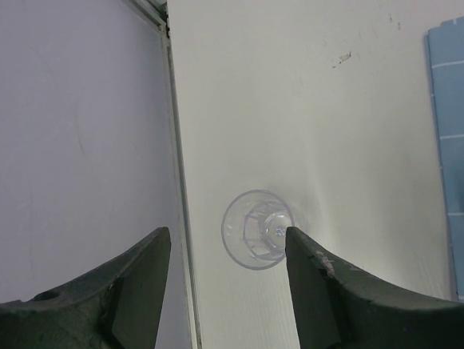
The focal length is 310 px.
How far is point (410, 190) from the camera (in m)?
0.34
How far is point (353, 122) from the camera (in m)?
0.39
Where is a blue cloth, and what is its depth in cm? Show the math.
Position in the image: (454, 42)
Edges: (454, 20), (454, 267)
Size in the image = 267 - 20 = 247 px
Real size ≈ 27.2 cm
Depth = focal length · real size / size in the image = 310 · 27.2 / 247 = 34.1 cm
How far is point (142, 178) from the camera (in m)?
0.50
